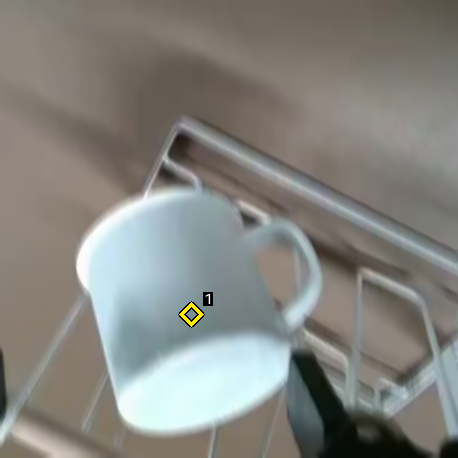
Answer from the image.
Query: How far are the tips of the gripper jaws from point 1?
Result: 20 millimeters
